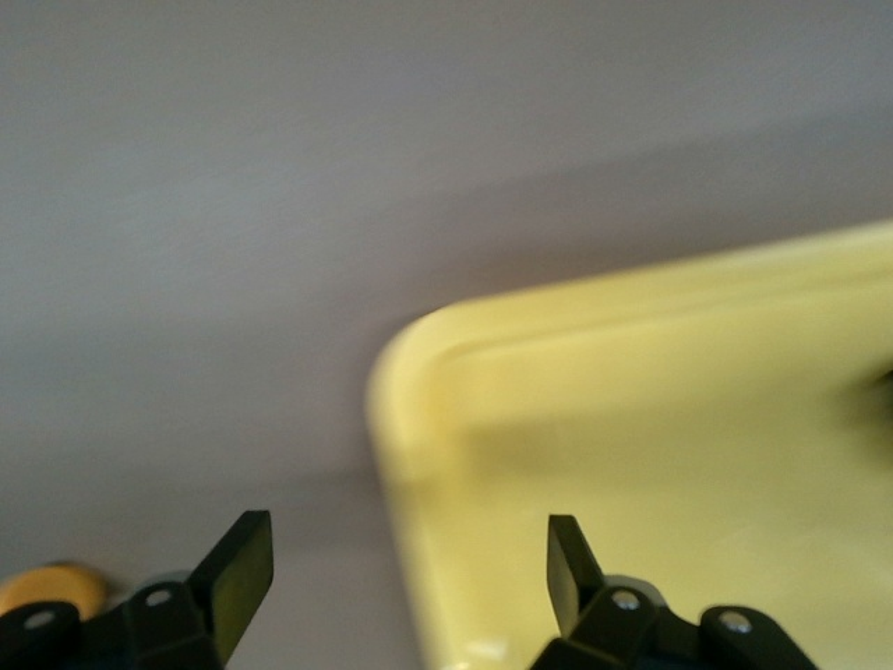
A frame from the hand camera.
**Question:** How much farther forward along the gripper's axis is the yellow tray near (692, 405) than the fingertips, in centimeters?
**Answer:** 6.4

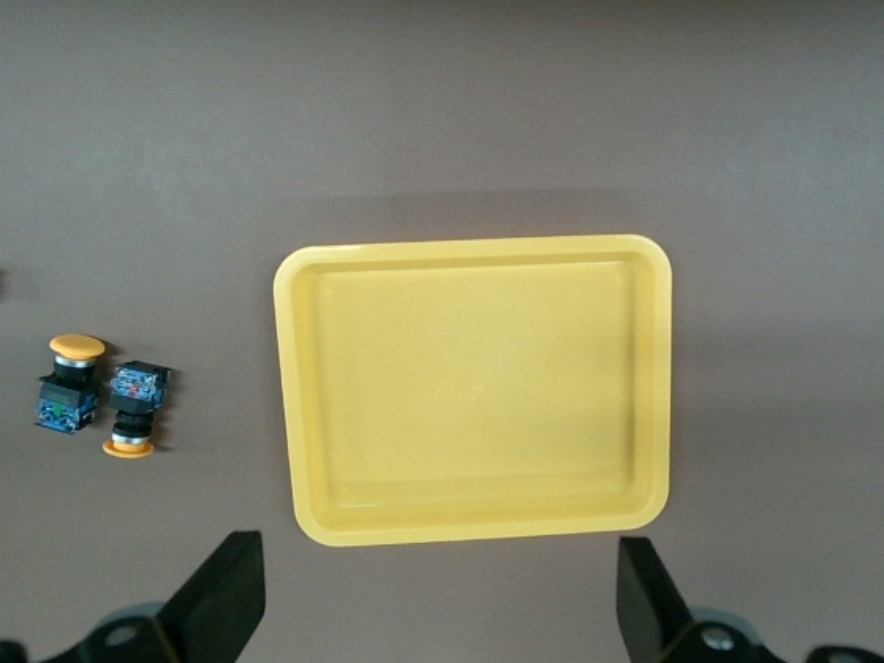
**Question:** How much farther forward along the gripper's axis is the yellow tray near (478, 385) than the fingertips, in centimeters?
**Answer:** 38.9

